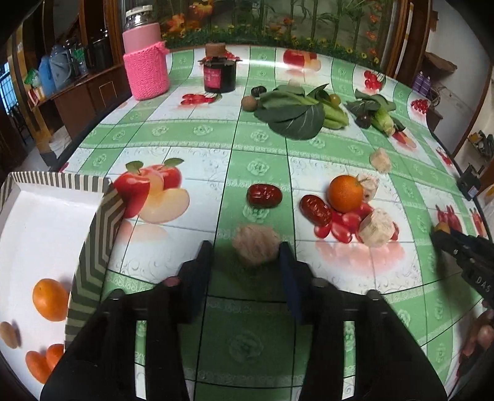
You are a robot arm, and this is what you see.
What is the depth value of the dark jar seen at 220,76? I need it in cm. roughly 26.0cm
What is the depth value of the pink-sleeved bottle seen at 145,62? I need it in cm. roughly 22.0cm
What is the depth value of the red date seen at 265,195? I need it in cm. roughly 14.0cm
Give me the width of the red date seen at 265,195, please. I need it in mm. roughly 19mm
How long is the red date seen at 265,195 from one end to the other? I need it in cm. roughly 2.8cm
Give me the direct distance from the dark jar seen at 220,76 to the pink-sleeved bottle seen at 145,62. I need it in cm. roughly 13.4cm
